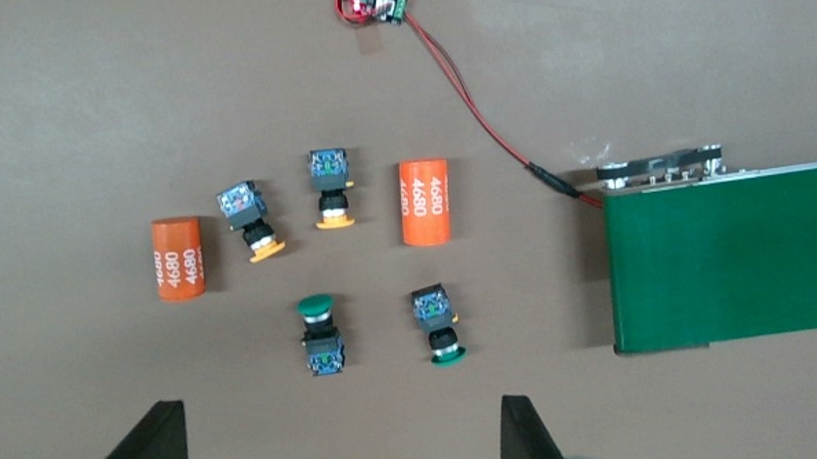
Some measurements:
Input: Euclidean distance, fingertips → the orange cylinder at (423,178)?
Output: roughly 35.0 centimetres
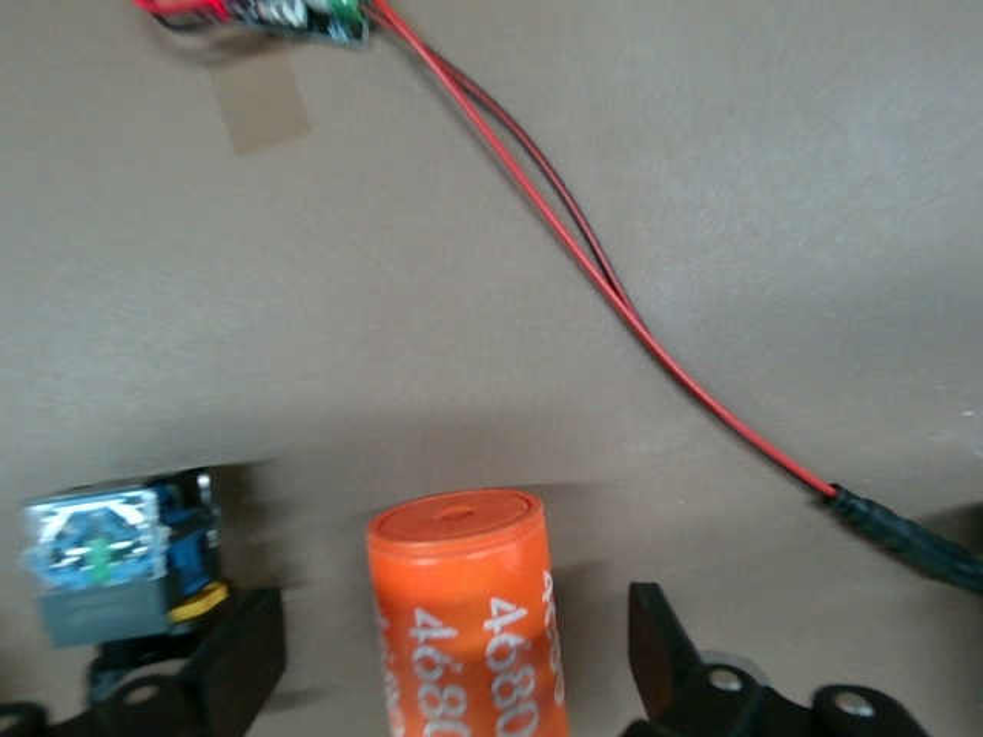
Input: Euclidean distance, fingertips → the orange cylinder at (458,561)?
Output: roughly 4.3 centimetres
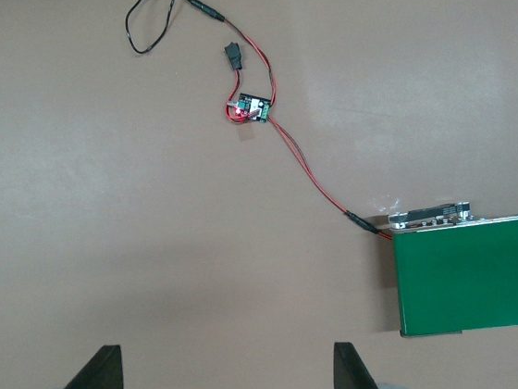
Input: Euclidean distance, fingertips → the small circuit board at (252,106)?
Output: roughly 44.4 centimetres
